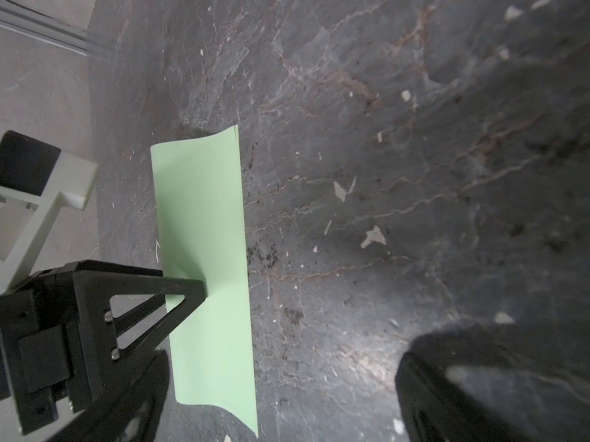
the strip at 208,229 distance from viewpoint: 19.0 cm.
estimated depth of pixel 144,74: 27.2 cm.
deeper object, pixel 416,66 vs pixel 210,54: Pixel 210,54.
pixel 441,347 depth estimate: 9.1 cm.
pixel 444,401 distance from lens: 7.0 cm.
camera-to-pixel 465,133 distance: 8.3 cm.
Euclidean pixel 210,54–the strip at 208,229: 12.1 cm.
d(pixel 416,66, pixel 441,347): 9.5 cm.
